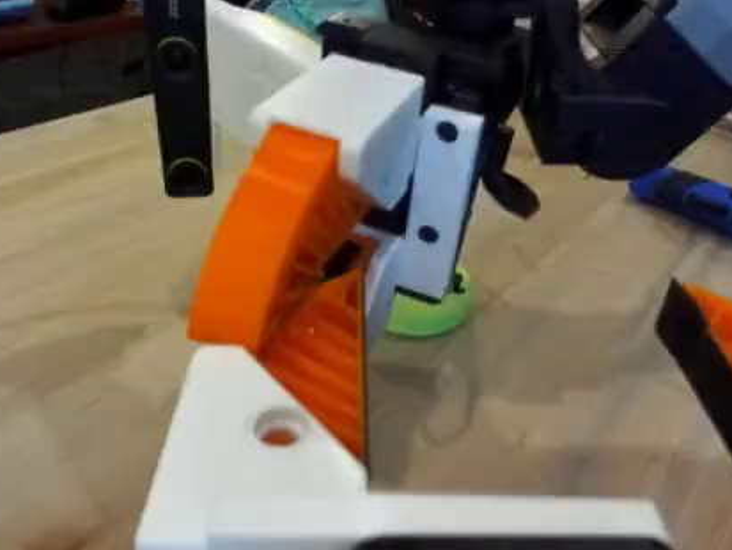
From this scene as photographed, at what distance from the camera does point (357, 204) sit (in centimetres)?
17.7

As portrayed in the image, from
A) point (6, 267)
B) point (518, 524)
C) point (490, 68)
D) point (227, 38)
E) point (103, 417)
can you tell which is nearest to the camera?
point (518, 524)

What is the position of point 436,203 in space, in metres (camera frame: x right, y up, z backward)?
(0.024, 0.024, -0.218)

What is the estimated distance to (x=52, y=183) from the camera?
52.5 centimetres

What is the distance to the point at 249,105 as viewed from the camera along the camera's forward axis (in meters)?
0.286

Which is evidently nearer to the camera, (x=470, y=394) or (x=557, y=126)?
(x=557, y=126)

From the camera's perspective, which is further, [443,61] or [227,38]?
[227,38]

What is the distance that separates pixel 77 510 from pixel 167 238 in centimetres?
22.9

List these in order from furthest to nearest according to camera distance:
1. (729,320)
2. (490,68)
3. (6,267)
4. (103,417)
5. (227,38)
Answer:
(6,267), (103,417), (227,38), (490,68), (729,320)

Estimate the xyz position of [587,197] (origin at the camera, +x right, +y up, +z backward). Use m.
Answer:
(0.213, 0.074, -0.620)

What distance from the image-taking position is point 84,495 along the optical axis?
12.11 inches

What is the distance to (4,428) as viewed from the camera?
0.333 meters

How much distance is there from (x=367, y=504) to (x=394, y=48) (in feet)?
0.513

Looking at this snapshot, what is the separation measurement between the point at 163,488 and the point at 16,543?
239 mm

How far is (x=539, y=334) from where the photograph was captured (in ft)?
1.461

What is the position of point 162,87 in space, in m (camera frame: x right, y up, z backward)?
(-0.101, 0.093, -0.319)

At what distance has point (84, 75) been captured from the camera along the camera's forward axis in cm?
214.7

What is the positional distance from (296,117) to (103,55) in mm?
2286

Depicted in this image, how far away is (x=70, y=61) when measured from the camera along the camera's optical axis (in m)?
2.096

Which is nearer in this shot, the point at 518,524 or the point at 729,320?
the point at 518,524

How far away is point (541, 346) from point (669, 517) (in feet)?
0.430

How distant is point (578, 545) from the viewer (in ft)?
0.272

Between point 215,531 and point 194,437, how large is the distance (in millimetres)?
23
